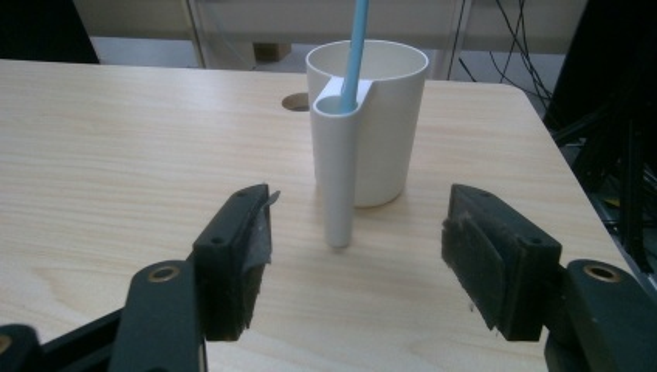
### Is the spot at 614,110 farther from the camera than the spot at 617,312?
yes

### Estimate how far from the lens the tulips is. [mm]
can't see any tulips

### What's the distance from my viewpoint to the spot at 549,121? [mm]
around 1212 mm

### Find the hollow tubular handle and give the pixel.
338,165

